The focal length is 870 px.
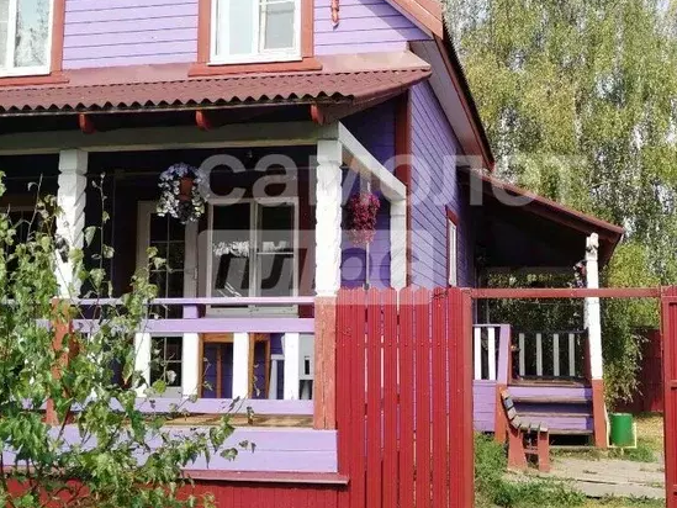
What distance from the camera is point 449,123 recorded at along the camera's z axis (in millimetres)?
12690

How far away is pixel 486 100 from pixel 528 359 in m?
5.78

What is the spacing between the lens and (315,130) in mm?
6892

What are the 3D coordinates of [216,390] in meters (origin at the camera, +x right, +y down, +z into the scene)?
(-1.26, 1.41, 9.16)

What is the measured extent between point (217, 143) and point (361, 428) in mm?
2641

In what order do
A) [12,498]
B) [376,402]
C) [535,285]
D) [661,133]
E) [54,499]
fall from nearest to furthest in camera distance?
[12,498]
[54,499]
[376,402]
[661,133]
[535,285]

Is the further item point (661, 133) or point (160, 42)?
point (661, 133)

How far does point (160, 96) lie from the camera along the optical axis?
695 centimetres

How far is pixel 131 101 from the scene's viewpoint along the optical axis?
694cm

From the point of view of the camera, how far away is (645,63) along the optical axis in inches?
721

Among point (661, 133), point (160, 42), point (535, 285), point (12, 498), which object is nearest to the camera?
point (12, 498)

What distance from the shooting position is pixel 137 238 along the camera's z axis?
10.4m

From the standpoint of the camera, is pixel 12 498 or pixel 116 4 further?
pixel 116 4

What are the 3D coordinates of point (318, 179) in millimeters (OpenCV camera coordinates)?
(-149, -583, 6777)

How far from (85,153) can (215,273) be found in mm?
2922

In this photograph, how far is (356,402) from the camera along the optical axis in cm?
615

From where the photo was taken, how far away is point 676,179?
58.0ft

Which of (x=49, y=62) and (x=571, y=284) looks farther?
(x=571, y=284)

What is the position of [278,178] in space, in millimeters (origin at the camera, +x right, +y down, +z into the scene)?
(-677, -861, 9871)

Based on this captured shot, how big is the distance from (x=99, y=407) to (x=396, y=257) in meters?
6.35

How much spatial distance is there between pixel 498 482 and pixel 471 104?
17.9 feet

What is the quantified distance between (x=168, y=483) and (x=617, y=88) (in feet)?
56.5

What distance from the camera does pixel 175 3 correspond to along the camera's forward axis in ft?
32.6
